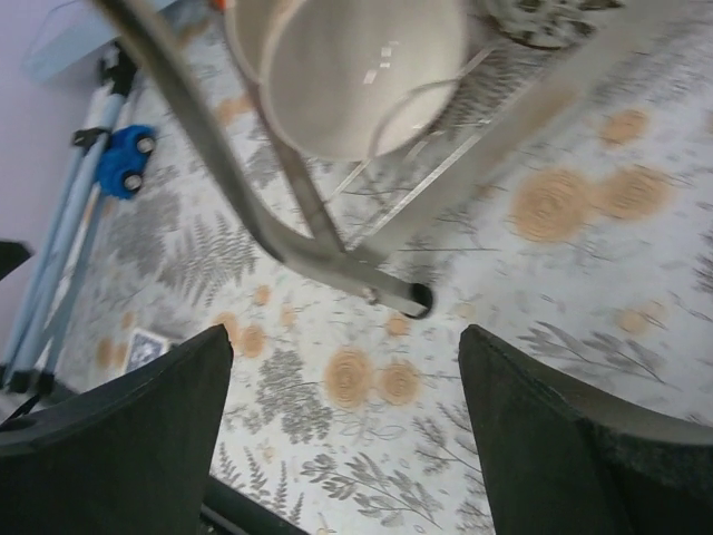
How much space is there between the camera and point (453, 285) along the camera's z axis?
303 mm

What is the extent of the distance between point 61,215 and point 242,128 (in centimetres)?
28.2

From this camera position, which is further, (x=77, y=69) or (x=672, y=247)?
(x=77, y=69)

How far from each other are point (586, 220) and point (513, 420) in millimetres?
196

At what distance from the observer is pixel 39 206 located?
753 millimetres

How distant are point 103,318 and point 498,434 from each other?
569 millimetres

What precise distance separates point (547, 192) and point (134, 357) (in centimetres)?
40.7

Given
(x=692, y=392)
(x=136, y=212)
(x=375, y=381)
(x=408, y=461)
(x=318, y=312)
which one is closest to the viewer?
(x=692, y=392)

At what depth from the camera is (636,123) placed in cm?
26.0

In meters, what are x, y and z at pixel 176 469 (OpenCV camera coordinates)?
(-0.038, 0.043, 0.101)

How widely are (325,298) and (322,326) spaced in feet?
0.069

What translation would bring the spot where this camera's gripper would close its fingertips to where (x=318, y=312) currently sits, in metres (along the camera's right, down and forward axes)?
(-0.025, 0.014, 0.216)

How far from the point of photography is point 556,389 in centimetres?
9.2

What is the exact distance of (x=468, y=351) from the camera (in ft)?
0.458

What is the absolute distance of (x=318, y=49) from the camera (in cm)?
27.1

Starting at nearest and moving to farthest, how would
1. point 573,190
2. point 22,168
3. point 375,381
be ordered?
point 573,190 < point 375,381 < point 22,168

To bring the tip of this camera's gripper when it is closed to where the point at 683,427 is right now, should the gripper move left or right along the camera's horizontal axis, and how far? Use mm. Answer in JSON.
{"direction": "right", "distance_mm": 54}

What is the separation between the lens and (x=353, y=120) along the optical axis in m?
0.302

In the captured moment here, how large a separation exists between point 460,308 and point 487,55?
17.1 cm

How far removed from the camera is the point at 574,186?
0.272 meters

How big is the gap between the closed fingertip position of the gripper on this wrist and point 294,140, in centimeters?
16.3

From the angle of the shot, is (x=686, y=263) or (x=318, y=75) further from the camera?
(x=318, y=75)

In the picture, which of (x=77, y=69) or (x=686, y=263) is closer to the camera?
(x=686, y=263)

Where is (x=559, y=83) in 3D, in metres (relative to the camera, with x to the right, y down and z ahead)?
(0.095, -0.087, 0.228)

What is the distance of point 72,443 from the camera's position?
6.4cm

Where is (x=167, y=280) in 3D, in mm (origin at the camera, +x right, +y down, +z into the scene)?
(-199, 14, 502)

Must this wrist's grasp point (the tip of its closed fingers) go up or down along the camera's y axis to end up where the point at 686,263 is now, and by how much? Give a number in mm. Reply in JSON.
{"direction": "up", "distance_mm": 22}
